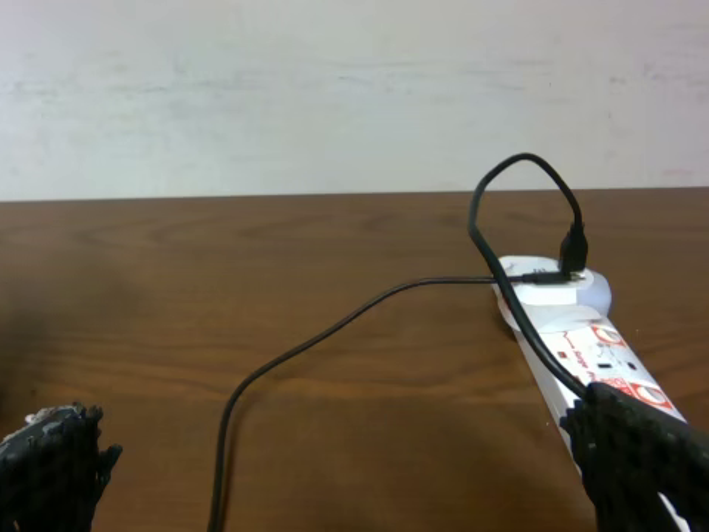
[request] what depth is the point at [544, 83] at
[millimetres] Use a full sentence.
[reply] In this image, the depth of the point at [544, 83] is roughly 533 millimetres.
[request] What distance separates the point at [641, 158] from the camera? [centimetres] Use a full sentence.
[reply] Looking through the camera, the point at [641, 158] is about 58.7 centimetres away.
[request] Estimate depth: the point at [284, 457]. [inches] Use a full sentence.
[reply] From where the picture was taken, the point at [284, 457] is about 10.9 inches away.
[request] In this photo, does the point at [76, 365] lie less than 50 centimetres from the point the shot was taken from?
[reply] Yes
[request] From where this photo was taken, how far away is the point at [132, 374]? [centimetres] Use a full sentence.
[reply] In camera coordinates, the point at [132, 374] has a depth of 33.5 centimetres.
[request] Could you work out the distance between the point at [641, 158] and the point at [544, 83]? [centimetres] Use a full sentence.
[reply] Measured point to point, the point at [641, 158] and the point at [544, 83] are 16.0 centimetres apart.
